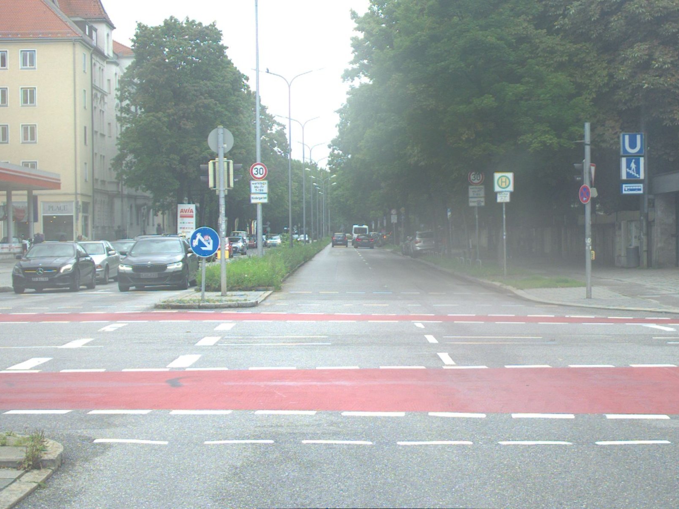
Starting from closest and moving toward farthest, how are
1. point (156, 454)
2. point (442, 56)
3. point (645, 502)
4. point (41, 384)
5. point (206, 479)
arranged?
point (645, 502) < point (206, 479) < point (156, 454) < point (41, 384) < point (442, 56)

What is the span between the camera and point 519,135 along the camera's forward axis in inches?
2114

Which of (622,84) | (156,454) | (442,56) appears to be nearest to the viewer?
(156,454)

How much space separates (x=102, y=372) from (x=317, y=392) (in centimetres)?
332

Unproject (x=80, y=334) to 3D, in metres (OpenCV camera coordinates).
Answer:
(-3.77, 1.16, 21.25)

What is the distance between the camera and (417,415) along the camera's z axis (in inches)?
470

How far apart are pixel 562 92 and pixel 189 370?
31797 millimetres

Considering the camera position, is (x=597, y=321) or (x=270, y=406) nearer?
(x=270, y=406)

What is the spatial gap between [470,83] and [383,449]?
37.1 metres

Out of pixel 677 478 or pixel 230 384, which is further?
pixel 230 384

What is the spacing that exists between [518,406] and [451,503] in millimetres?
4422

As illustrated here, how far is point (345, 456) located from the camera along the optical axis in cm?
993

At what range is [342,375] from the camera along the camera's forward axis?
15294mm

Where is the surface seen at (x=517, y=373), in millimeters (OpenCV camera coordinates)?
(1899, 1257, 15444)

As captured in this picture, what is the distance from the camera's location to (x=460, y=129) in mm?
46947

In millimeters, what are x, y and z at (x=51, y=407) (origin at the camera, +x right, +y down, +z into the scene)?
(-2500, 1321, 12664)

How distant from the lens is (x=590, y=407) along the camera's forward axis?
12.5 metres

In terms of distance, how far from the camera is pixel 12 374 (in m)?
15.9

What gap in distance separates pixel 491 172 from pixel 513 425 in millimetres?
43336

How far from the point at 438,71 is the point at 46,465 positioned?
38879 mm

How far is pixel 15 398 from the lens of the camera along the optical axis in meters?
13.5

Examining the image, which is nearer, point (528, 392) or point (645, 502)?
point (645, 502)

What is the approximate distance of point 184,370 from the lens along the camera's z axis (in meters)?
16.1
